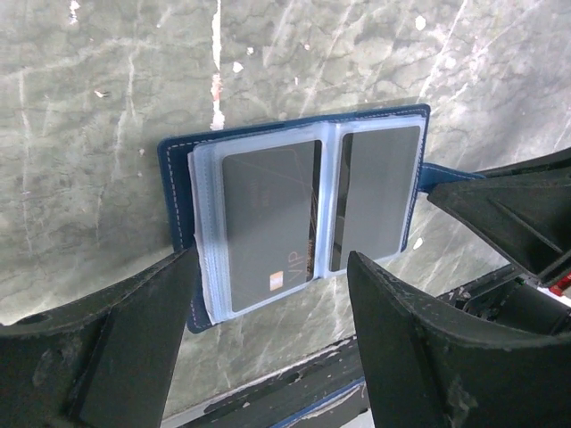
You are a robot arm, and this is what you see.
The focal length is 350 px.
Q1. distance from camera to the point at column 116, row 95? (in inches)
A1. 4.9 inches

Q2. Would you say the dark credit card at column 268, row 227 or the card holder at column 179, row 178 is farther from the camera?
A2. the dark credit card

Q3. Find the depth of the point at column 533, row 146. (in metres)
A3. 0.321 metres

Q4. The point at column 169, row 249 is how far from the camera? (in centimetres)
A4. 16.2 centimetres

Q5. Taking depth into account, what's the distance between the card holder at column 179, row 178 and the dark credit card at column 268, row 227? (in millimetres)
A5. 50 millimetres

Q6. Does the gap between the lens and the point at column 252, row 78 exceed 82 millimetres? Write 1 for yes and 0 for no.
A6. 1

